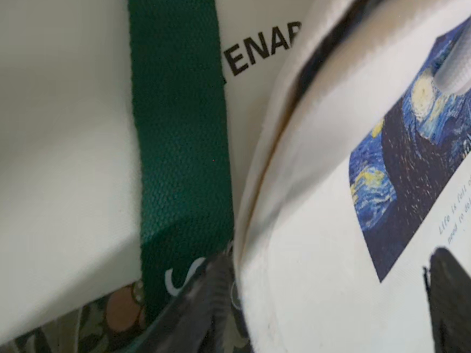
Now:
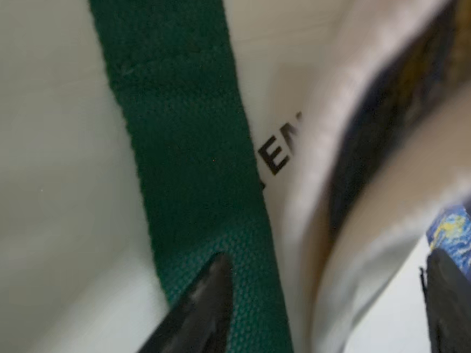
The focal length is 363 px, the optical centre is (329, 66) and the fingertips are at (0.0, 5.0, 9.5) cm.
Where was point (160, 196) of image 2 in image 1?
[145, 59]
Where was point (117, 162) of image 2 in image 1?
[115, 20]
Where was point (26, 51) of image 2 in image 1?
out of view
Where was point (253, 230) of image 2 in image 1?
[214, 112]
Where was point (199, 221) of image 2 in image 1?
[171, 89]
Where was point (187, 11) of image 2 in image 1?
out of view
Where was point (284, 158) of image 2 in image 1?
[244, 64]
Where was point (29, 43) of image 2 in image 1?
out of view
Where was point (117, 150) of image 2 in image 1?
[117, 10]
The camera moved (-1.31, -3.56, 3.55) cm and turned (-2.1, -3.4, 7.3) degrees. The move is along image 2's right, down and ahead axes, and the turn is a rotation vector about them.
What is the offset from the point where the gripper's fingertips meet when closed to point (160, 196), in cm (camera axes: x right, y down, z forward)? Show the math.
Match in image 1: (145, 59)
Lens distortion: small
Without the rotation = (145, 59) rotated by (2.1, 3.4, -7.3) degrees = (171, 68)
Disparity in y = 68 - 196 = -128 px
Pixels from centre = 68 - 66 = 2 px
Depth = (focal length × move down - pixels from centre × move ahead) / disparity = (363 × (-3.56) - 2 × 3.55) / (-128) = (-1292.28 - 7.1) / (-128) = -1299.38 / (-128) = 10.2 cm
Right of the camera ≈ -4.7 cm
Down from the camera ≈ 3.4 cm
Offset = (right, down, depth) - fingertips = (-4.7, 3.4, 10.2) - (0.0, 5.0, 9.5) = (-4.7, -1.6, 0.7) cm
Between the fingers? maybe
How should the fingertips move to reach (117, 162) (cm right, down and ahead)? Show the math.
Match in image 1: (115, 20)
Lens distortion: small
Without the rotation = (115, 20) rotated by (2.1, 3.4, -7.3) degrees = (138, 34)
Disparity in y = 34 - 162 = -128 px
Pixels from centre = 34 - 66 = -32 px
Depth = (focal length × move down - pixels from centre × move ahead) / disparity = (363 × (-3.56) - (-32) × 3.55) / (-128) = (-1292.28 - (-113.6)) / (-128) = -1178.68 / (-128) = 9.2 cm
Right of the camera = (x - centre x) × depth / focal length = (117 - 329) × 9.2 / 363 = -5.4 cm
Down from the camera = (y - centre y) × depth / focal length = (162 - 66) × 9.2 / 363 = 2.4 cm
Offset = (right, down, depth) - fingertips = (-5.4, 2.4, 9.2) - (0.0, 5.0, 9.5) = (-5.4, -2.6, -0.3) cm
Between the fingers? no
